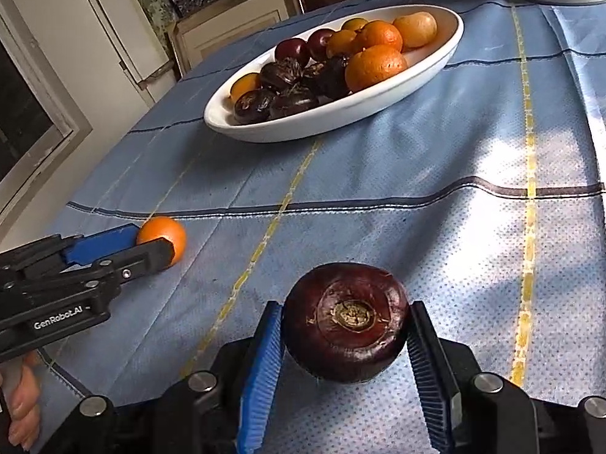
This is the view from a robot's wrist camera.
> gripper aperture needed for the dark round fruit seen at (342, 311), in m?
About 0.038 m.
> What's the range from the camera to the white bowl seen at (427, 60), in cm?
I'd estimate 23.9 cm.
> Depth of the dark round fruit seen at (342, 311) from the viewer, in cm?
The depth is 11.4 cm.
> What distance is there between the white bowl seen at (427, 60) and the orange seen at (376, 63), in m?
The distance is about 0.036 m.
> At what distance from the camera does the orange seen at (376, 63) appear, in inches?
Roughly 9.7 in.
